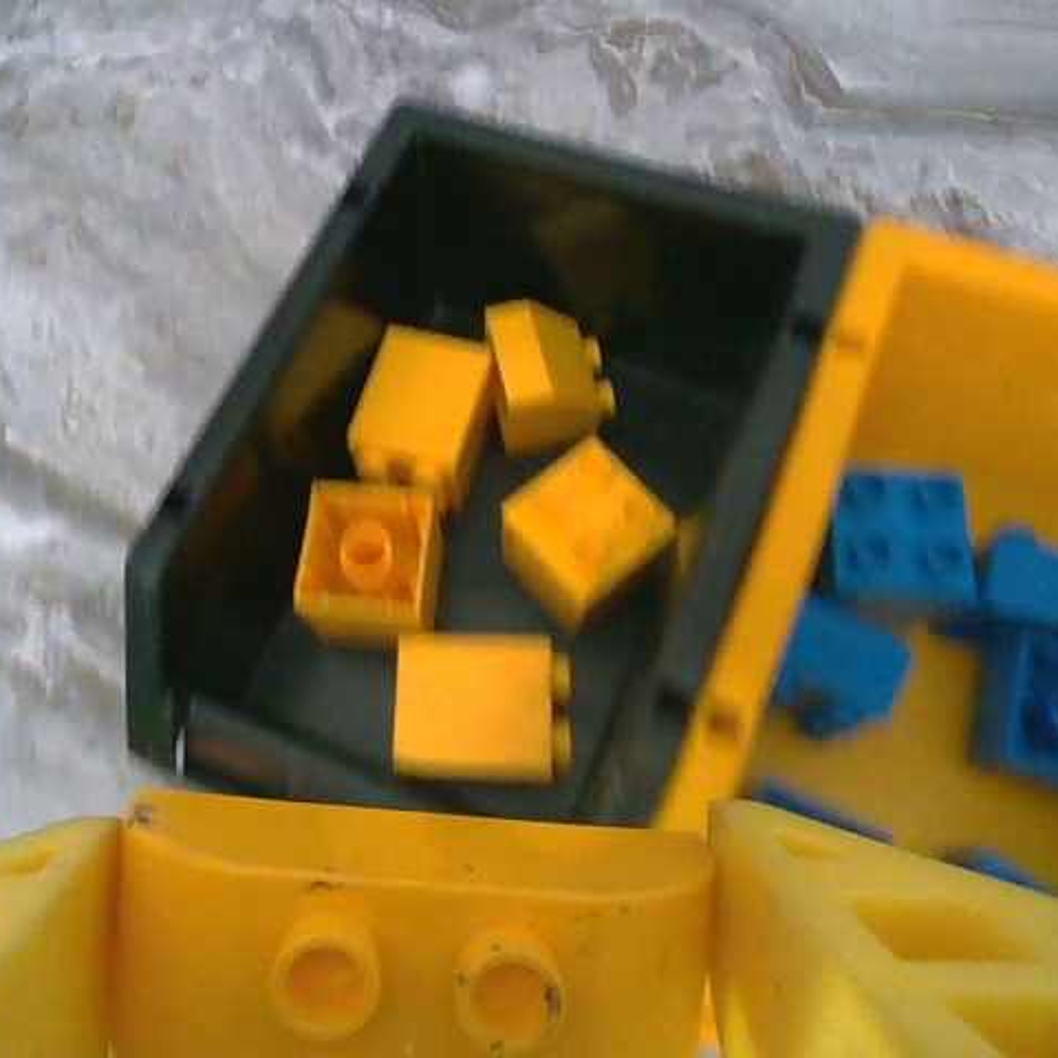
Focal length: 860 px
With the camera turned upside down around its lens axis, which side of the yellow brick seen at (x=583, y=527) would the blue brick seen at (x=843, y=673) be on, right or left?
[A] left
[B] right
[A]
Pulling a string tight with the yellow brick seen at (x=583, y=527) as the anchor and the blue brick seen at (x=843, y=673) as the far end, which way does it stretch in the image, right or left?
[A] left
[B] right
[B]
